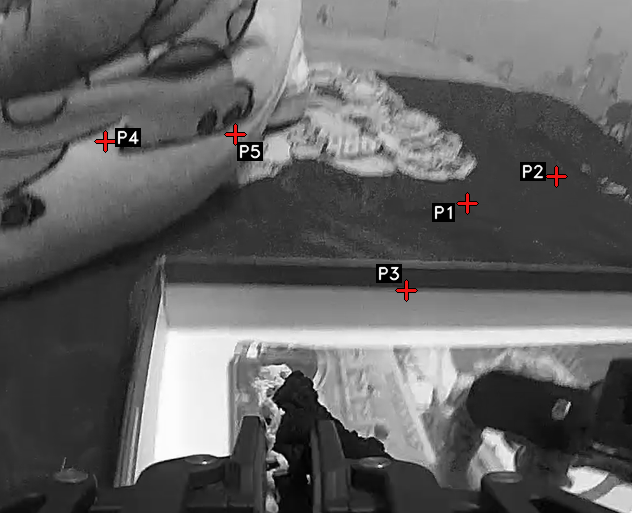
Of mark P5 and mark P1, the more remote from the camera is mark P1.
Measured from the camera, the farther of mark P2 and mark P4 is mark P2.
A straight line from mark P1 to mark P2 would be 13 cm long.
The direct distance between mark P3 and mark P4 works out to 18 cm.
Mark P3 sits 30 cm from the camera.
